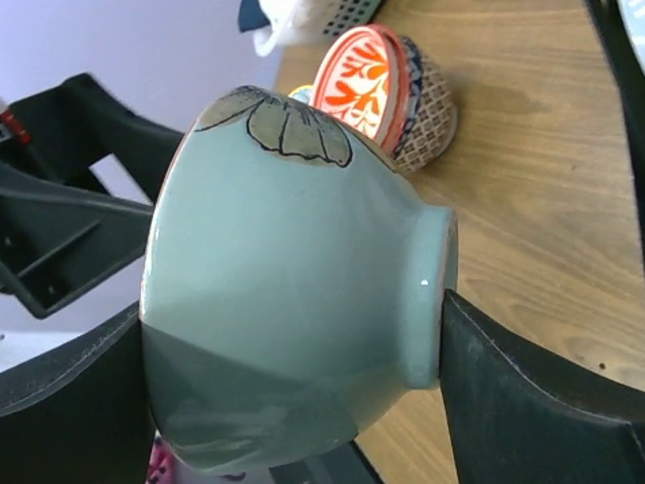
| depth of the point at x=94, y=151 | 12.5 inches. |
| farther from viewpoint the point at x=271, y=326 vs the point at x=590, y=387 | The point at x=271, y=326. |
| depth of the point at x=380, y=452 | 17.7 inches. |
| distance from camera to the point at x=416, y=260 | 5.2 inches. |
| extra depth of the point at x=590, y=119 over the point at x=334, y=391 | 7.6 inches. |
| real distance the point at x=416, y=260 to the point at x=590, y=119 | 9.6 inches. |
